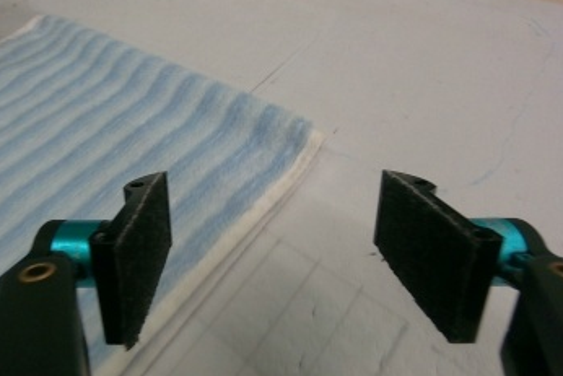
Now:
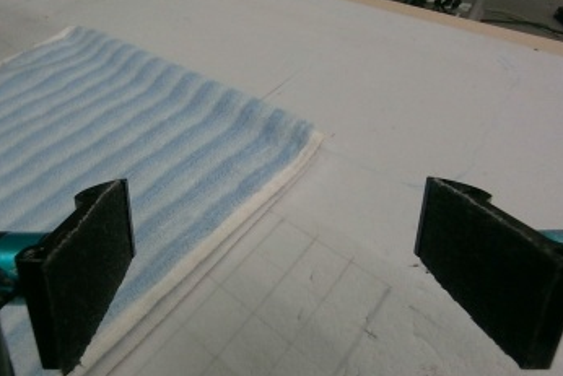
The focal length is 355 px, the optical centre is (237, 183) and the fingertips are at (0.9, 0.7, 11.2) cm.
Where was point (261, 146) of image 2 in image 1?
[252, 151]
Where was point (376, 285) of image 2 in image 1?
[391, 321]
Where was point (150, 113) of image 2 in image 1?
[126, 116]
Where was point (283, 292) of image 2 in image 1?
[282, 333]
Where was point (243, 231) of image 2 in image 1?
[236, 256]
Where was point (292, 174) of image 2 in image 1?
[287, 186]
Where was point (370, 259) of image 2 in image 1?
[382, 287]
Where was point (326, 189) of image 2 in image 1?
[328, 201]
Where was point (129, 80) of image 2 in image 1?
[102, 78]
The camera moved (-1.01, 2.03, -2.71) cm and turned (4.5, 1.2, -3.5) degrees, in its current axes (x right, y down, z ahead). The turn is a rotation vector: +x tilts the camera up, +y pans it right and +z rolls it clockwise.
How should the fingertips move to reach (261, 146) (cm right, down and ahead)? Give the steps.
Match in image 1: (252, 151)
Lens distortion: small
With the camera's turn undone = (252, 151) rotated by (-4.5, -1.2, 3.5) degrees = (246, 180)
Parallax in y = 180 - 146 = 34 px
Pixels from centre = 180 - 183 = -3 px
Depth = (focal length * move down - pixels from centre * move ahead) / parallax = (355 * 2.03 - (-3) * (-2.71)) / 34 = (720.65 - 8.13) / 34 = 712.52 / 34 = 21.0 cm
Right of the camera = (x - centre x) * depth / focal length = (261 - 237) * 21.0 / 355 = 1.4 cm
Down from the camera = (y - centre y) * depth / focal length = (146 - 183) * 21.0 / 355 = -2.2 cm
Offset = (right, down, depth) - fingertips = (1.4, -2.2, 21.0) - (0.9, 0.7, 11.2) = (0.5, -2.9, 9.8) cm
Would closing now pinch that exact spot? no
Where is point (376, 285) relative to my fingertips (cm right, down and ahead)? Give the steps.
Match in image 1: (391, 321)
Lens distortion: small
With the camera's turn undone = (391, 321) rotated by (-4.5, -1.2, 3.5) degrees = (378, 362)
Parallax in y = 362 - 285 = 77 px
Pixels from centre = 362 - 183 = 179 px
Depth = (focal length * move down - pixels from centre * move ahead) / parallax = (355 * 2.03 - 179 * (-2.71)) / 77 = (720.65 - (-485.09)) / 77 = 1205.74 / 77 = 15.7 cm
Right of the camera = (x - centre x) * depth / focal length = (376 - 237) * 15.7 / 355 = 6.1 cm
Down from the camera = (y - centre y) * depth / focal length = (285 - 183) * 15.7 / 355 = 4.5 cm
Offset = (right, down, depth) - fingertips = (6.1, 4.5, 15.7) - (0.9, 0.7, 11.2) = (5.2, 3.8, 4.5) cm
Would closing now pinch that exact spot? no
